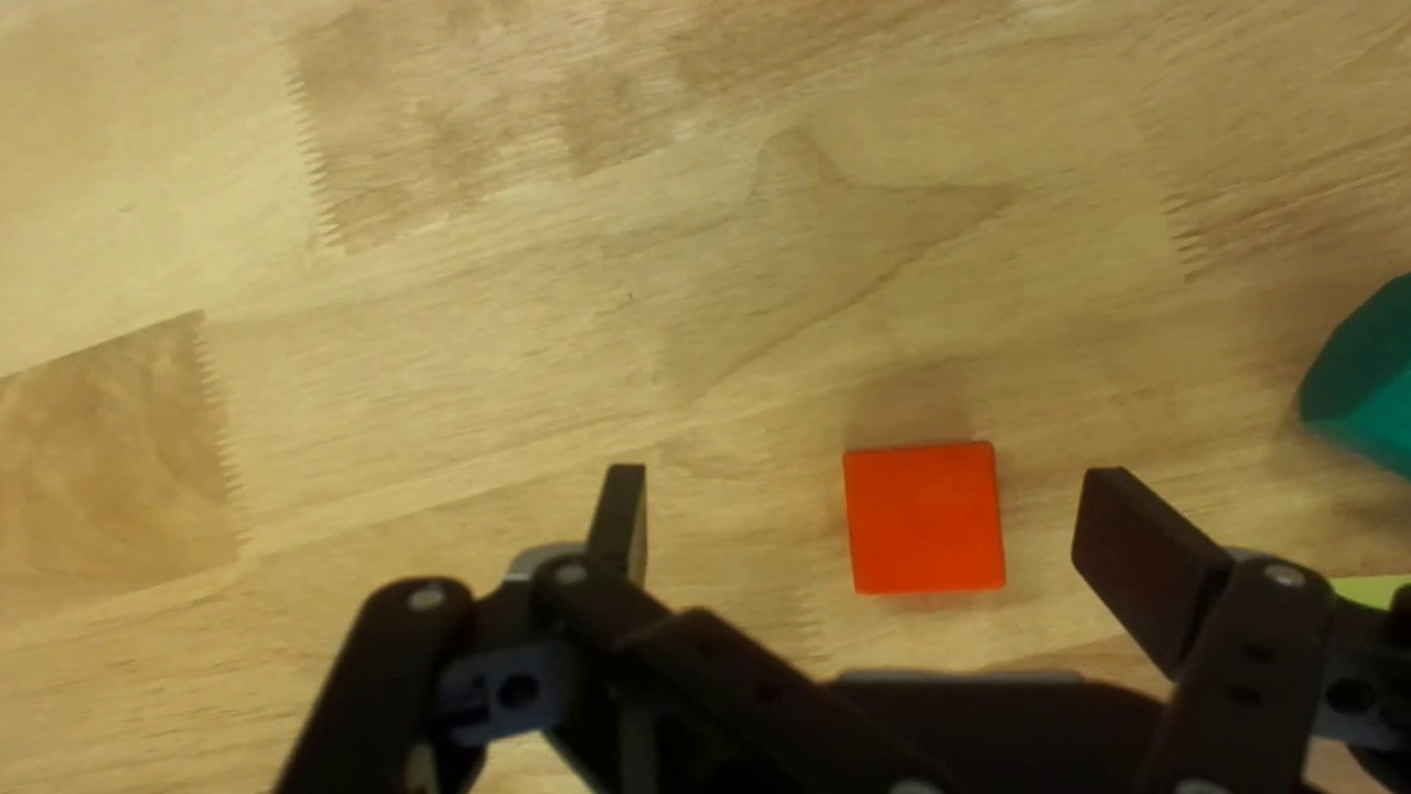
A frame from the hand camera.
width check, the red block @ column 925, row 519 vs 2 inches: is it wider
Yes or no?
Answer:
no
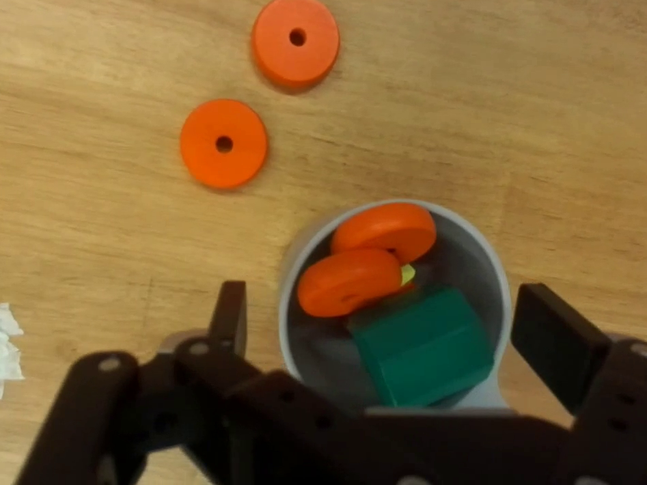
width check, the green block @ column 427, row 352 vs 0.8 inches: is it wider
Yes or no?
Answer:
yes
